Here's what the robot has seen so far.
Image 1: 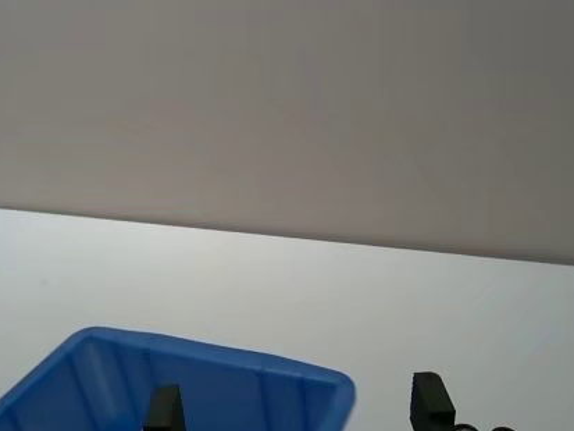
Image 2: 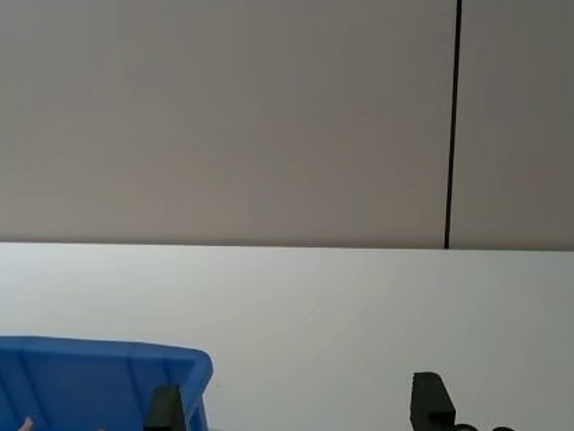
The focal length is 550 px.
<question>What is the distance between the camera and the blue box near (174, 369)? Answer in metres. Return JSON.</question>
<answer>{"answer_m": 0.31}</answer>
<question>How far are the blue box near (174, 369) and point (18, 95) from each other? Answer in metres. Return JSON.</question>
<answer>{"answer_m": 0.40}</answer>
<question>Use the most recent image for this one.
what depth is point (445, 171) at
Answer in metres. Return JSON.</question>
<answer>{"answer_m": 0.52}</answer>
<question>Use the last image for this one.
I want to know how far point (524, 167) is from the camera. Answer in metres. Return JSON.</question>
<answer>{"answer_m": 0.51}</answer>
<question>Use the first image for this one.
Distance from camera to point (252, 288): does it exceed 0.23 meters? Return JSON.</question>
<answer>{"answer": true}</answer>
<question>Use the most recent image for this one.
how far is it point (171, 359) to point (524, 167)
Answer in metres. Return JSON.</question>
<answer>{"answer_m": 0.37}</answer>
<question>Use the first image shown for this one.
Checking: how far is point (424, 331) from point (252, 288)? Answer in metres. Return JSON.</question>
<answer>{"answer_m": 0.16}</answer>
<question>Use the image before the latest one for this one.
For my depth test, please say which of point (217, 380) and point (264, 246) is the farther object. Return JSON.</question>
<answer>{"answer": "point (264, 246)"}</answer>
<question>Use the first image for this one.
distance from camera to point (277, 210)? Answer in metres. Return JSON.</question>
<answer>{"answer_m": 0.58}</answer>
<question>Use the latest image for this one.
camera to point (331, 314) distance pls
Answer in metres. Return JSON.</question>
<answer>{"answer_m": 0.46}</answer>
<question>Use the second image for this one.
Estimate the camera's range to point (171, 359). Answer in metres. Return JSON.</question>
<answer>{"answer_m": 0.31}</answer>
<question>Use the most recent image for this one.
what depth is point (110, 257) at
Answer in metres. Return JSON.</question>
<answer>{"answer_m": 0.59}</answer>
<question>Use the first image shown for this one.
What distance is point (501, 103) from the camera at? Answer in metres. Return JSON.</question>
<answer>{"answer_m": 0.46}</answer>
